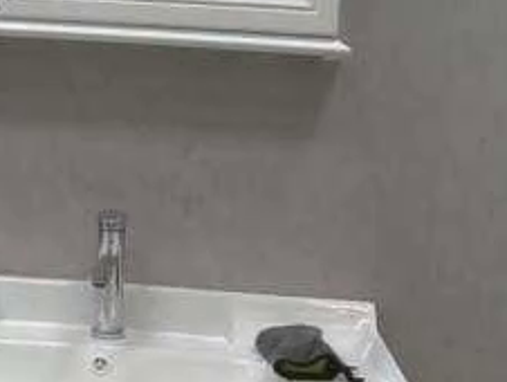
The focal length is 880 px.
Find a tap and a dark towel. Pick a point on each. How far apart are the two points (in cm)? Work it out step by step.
Tap: at (108, 277), depth ≈ 124.2 cm
Dark towel: at (292, 351), depth ≈ 116.1 cm
Offset across the image ≈ 27.0 cm
Depth offset = 124.2 − 116.1 = 8.1 cm
Total distance = √(offset across the image² + depth offset²) = √(27.0² + 8.1²) = 28.2 cm
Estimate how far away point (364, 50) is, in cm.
127.6
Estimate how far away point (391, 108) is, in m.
1.29
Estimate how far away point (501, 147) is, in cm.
129.1
